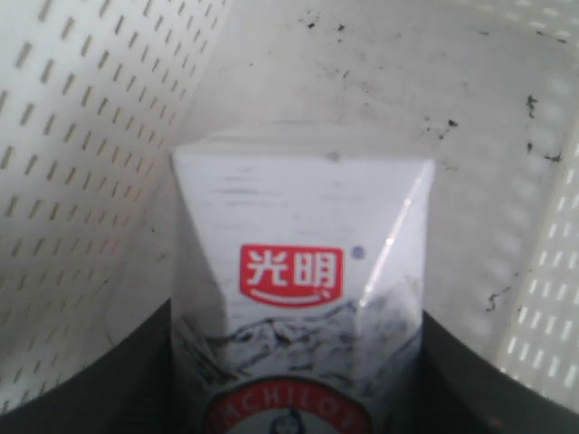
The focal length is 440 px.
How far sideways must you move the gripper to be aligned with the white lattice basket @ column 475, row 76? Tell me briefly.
2.5 in to the right.

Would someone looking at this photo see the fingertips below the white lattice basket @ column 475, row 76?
Yes.

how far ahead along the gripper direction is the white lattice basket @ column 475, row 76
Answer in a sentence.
I'd say 2.3 in.

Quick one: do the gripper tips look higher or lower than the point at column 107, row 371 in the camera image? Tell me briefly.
The gripper tips are higher in the camera image.

